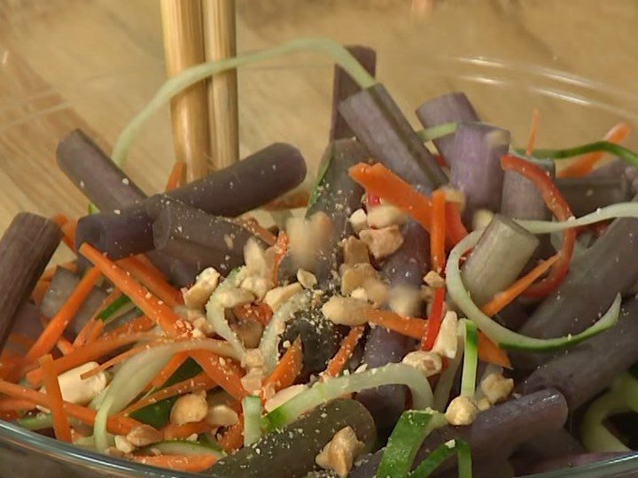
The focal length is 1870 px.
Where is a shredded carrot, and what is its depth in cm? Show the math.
Pixel: (167, 321)
Edge pixels: (84, 243), (244, 392)
Size in pixels = sqrt((244 - 84)^2 + (392 - 243)^2) = 219 px
True size ≈ 5.3 cm
Depth = focal length * true size / size in pixels = 1870 * 5.3 / 219 = 45.3 cm
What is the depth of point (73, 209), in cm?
53.0
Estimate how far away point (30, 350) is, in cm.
47.1
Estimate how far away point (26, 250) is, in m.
0.483
